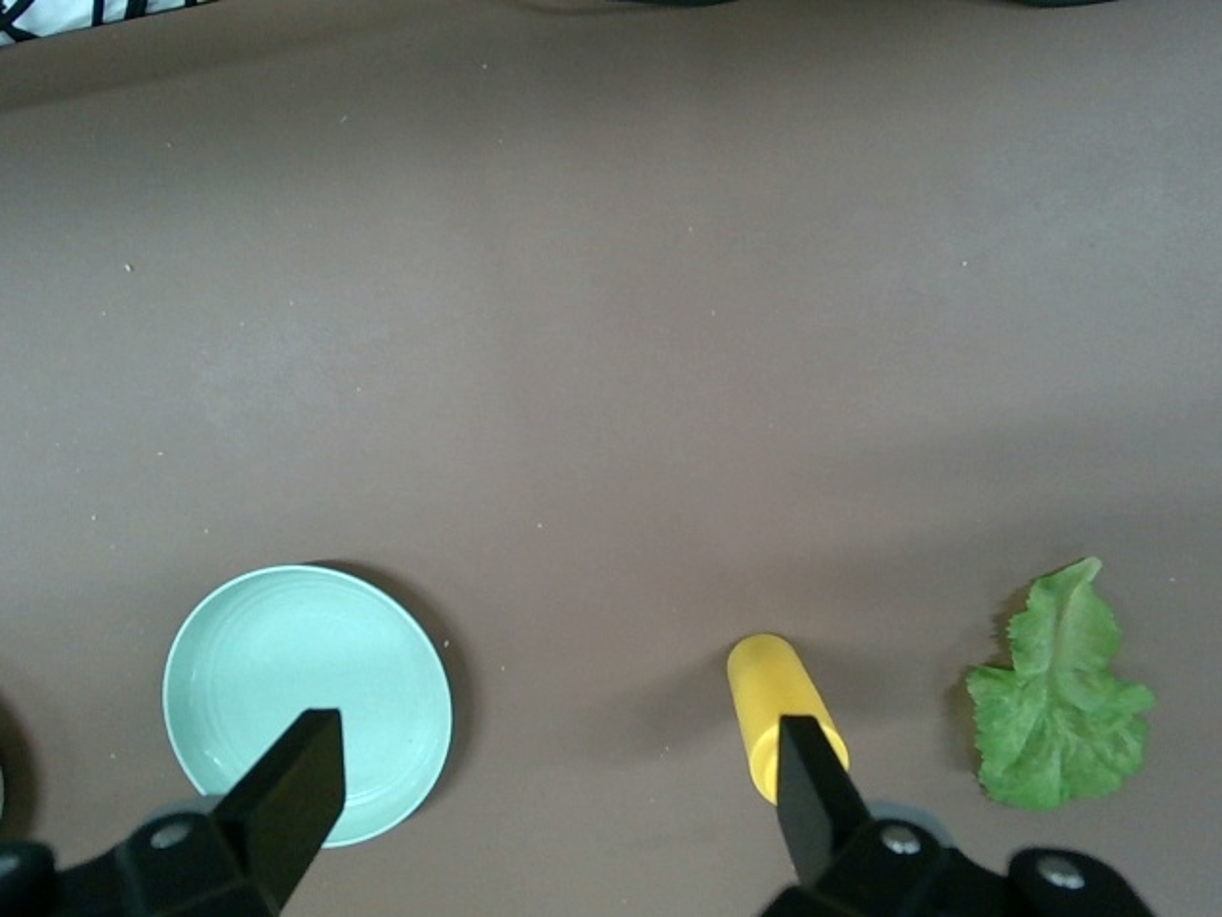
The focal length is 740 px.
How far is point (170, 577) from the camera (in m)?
0.516
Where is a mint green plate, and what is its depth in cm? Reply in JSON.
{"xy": [287, 640], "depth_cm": 50.6}
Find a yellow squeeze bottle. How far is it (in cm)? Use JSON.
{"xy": [770, 682], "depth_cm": 41.6}
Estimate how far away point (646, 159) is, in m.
0.465
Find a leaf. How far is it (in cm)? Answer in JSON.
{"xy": [1062, 726], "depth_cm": 47.9}
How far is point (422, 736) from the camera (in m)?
0.505
